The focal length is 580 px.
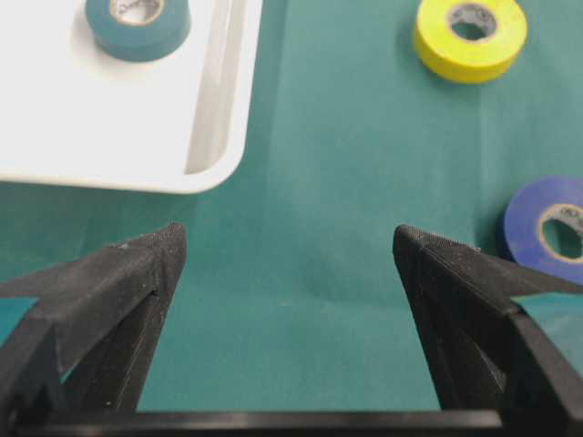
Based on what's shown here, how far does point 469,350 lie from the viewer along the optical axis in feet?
0.431

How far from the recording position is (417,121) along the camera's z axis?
0.385 meters

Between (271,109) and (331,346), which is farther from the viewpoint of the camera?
(271,109)

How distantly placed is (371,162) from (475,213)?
0.238ft

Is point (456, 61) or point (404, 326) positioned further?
point (456, 61)

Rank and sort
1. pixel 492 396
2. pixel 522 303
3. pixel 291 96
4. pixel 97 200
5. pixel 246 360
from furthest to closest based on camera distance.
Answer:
pixel 291 96 > pixel 97 200 > pixel 246 360 > pixel 492 396 > pixel 522 303

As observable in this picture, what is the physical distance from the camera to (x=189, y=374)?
0.323 m

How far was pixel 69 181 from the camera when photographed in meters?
0.325

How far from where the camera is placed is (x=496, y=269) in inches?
4.70

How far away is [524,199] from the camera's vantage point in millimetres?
343

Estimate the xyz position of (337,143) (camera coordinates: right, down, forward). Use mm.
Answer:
(36, -46, 378)

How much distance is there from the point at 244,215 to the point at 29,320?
269 mm

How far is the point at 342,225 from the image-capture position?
35.7cm

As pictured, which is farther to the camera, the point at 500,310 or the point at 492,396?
the point at 492,396

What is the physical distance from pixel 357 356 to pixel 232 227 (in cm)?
10.7

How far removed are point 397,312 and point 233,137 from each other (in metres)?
0.139

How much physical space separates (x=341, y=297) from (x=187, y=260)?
0.094 metres

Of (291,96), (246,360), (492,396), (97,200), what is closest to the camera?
(492,396)

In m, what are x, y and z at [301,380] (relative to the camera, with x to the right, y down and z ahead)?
(0.011, 0.092, 0.322)

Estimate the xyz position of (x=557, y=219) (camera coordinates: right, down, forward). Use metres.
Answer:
(0.168, 0.003, 0.354)

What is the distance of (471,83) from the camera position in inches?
15.56

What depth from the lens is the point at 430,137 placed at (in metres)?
0.380

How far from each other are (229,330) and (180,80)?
0.570 ft
